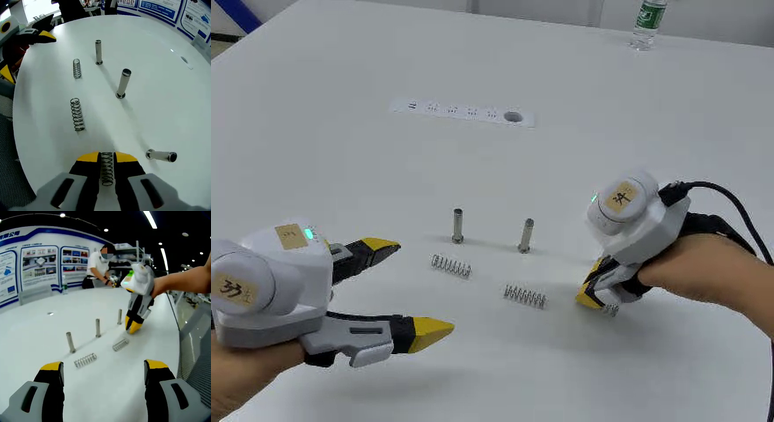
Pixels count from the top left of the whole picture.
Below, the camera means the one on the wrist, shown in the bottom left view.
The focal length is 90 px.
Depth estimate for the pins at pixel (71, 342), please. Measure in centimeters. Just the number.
20.4

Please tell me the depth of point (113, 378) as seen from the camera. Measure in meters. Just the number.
0.155

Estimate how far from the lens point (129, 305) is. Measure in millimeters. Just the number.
296

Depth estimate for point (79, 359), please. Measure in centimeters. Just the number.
18.7

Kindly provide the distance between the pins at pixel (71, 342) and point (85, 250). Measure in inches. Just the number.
115.9

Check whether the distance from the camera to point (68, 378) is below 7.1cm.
No.

